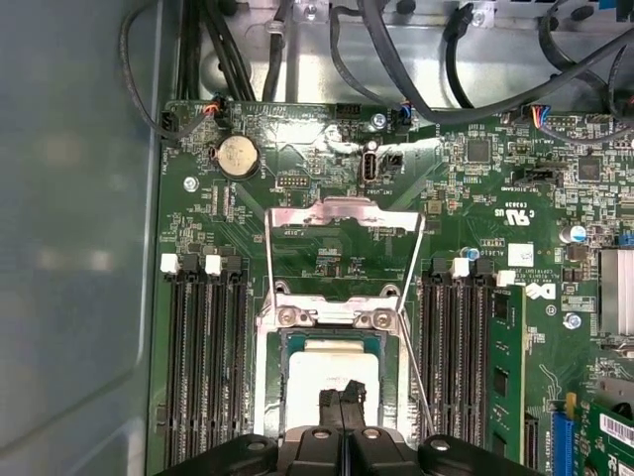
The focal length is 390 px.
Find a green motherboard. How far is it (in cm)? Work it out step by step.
Location: (282, 293)
Edge pixels: (155, 288), (608, 290)
Apparent size = √((608 − 155)² + (290 − 288)²) = 453 px
True size ≈ 22.6 cm
Depth = focal length × true size / apparent size = 390 × 22.6 / 453 = 19.5 cm
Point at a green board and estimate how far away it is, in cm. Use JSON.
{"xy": [457, 176], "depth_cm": 20.1}
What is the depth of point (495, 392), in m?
0.184
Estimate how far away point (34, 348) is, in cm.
11.5
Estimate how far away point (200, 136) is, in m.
0.201
